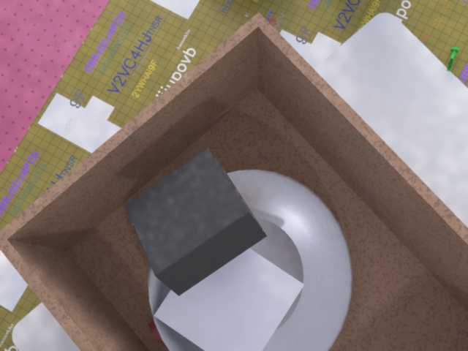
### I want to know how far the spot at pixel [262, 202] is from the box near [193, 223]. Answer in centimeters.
14 centimetres.

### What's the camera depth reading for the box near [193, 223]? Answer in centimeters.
49 centimetres.

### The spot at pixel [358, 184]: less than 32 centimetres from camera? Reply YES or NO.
NO.

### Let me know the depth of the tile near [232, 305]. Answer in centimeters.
55 centimetres.

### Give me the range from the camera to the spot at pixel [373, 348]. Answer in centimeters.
64 centimetres.

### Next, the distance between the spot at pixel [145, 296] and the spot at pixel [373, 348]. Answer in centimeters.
25 centimetres.

